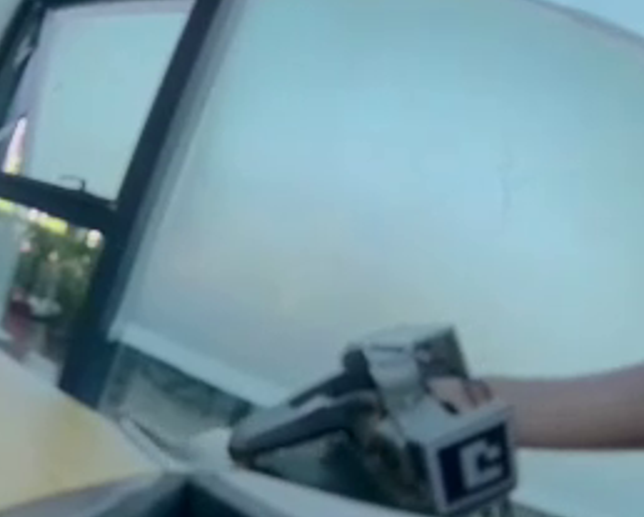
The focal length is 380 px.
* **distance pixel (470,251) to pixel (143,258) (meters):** 0.82
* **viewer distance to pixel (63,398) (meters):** 0.46
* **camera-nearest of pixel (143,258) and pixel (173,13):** pixel (143,258)
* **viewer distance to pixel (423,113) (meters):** 0.99
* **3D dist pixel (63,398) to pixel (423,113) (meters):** 1.02
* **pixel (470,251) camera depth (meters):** 0.93
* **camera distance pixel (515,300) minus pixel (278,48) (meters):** -0.15
